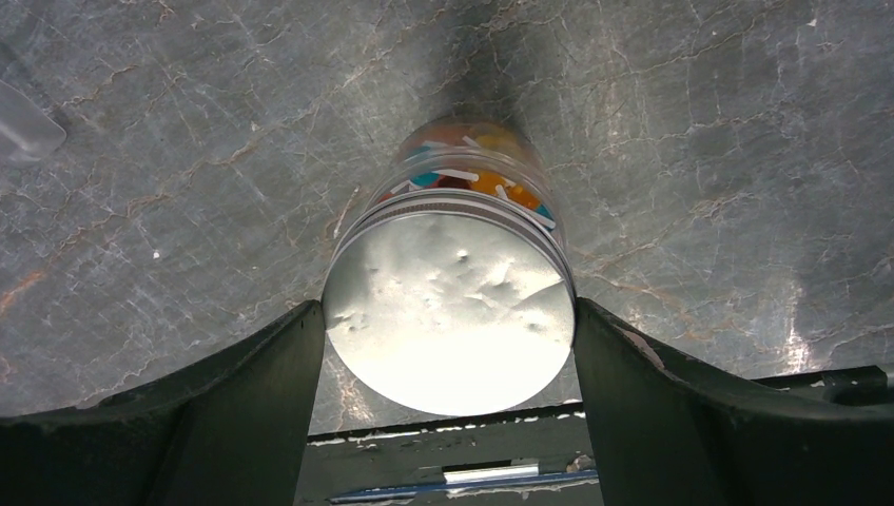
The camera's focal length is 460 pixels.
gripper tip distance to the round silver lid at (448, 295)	1.1 cm.
